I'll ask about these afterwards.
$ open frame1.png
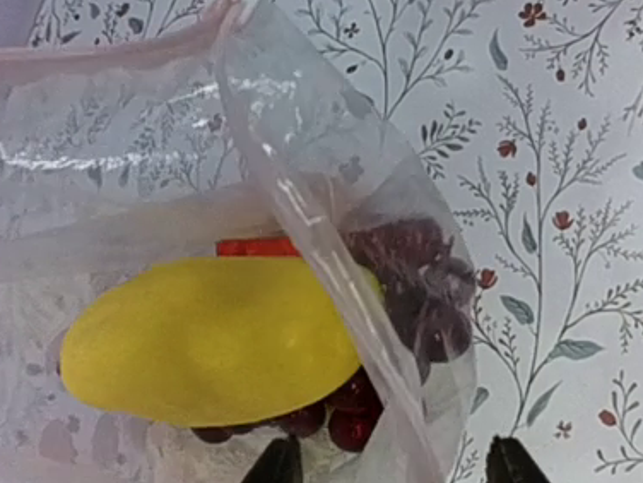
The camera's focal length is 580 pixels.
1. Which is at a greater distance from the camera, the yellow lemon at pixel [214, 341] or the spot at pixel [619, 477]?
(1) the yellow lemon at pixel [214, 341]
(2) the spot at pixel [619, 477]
(2) the spot at pixel [619, 477]
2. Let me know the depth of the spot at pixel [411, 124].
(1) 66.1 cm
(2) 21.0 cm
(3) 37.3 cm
(3) 37.3 cm
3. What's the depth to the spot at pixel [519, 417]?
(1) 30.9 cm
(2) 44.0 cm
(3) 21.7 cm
(1) 30.9 cm
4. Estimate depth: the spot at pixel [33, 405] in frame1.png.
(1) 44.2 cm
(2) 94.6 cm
(1) 44.2 cm
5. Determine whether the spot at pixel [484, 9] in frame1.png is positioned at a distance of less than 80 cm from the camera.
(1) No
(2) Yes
(2) Yes
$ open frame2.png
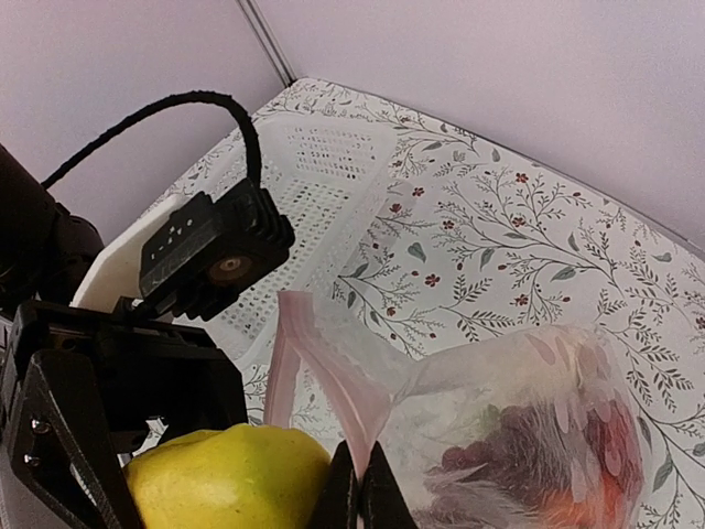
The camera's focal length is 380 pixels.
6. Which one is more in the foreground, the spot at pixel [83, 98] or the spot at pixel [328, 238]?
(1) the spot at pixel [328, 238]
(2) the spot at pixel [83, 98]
(1) the spot at pixel [328, 238]
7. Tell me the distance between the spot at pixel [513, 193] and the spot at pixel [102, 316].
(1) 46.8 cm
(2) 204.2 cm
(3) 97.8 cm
(1) 46.8 cm
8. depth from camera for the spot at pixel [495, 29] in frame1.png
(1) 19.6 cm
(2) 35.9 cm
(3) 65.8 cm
(2) 35.9 cm
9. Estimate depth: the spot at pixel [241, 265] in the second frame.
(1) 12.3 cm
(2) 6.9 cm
(1) 12.3 cm
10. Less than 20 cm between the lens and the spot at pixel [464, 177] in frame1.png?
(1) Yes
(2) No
(2) No
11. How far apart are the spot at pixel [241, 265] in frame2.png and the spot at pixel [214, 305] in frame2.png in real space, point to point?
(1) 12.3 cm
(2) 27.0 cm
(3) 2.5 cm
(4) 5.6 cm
(3) 2.5 cm
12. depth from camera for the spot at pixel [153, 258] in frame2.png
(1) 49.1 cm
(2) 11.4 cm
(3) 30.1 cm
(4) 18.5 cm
(2) 11.4 cm
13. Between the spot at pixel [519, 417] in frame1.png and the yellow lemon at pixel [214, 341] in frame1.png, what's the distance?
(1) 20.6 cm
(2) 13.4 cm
(1) 20.6 cm
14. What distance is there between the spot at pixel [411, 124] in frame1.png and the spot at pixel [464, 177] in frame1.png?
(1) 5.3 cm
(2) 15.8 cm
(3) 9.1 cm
(1) 5.3 cm
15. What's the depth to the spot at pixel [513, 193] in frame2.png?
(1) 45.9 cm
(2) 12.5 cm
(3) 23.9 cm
(1) 45.9 cm
